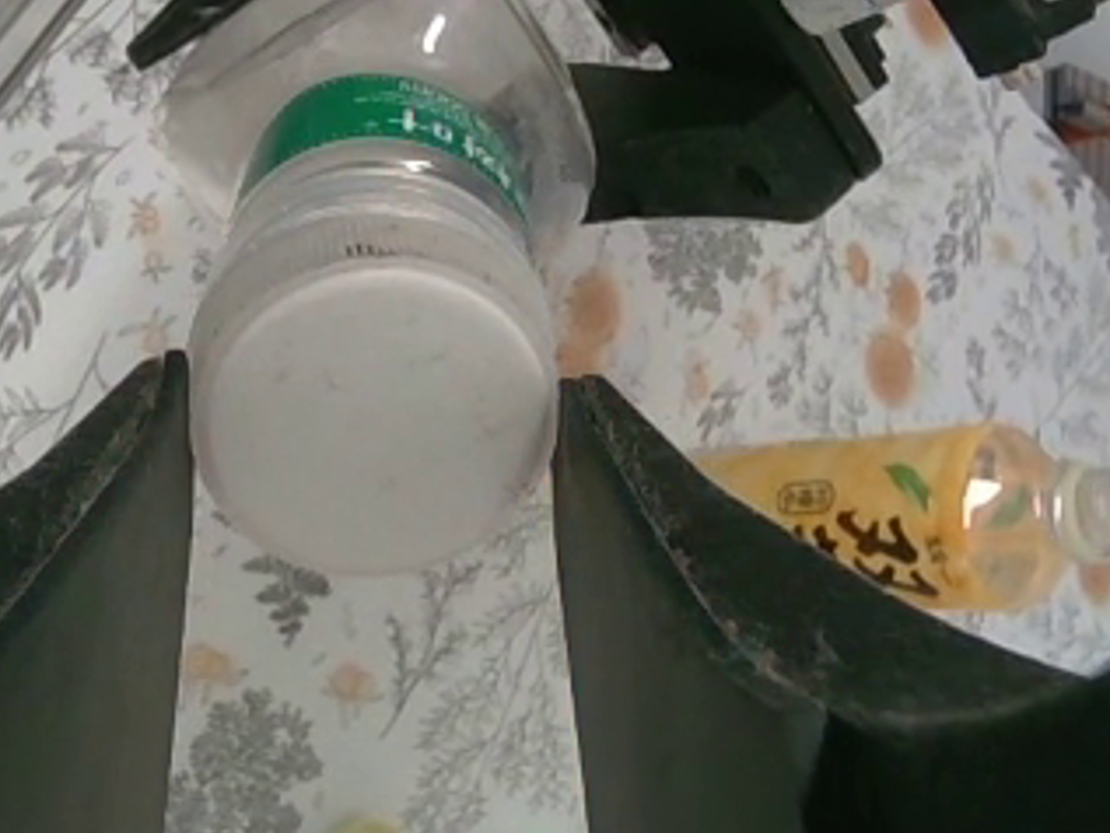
Question: quick depth q: does the white cap at [376, 386] need to go farther from the cam or closer to the cam to get to the bottle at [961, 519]?
Answer: farther

Question: Could you check if the white cap at [376, 386] is to the left or right of the bottle in this image?
Answer: left

Question: To head to the white cap at [376, 386], should the bottle move down or up in the image?
Answer: up

Question: Is the white cap at [376, 386] narrow enough for the jaws at an opening of 0.02 m? Yes or no?
Answer: No.

